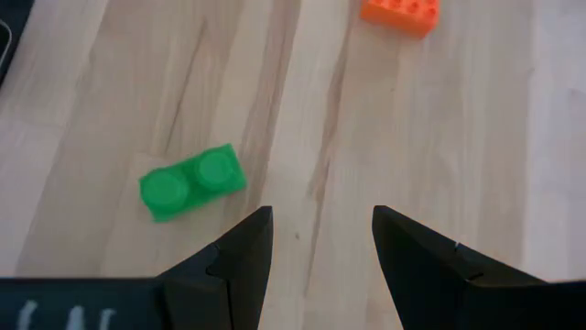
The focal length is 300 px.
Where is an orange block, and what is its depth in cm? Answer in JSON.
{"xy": [412, 15], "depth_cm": 24.5}
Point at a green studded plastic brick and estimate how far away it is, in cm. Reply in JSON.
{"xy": [181, 186], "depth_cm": 17.7}
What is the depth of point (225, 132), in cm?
22.3
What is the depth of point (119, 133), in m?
0.210
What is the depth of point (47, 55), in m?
0.210
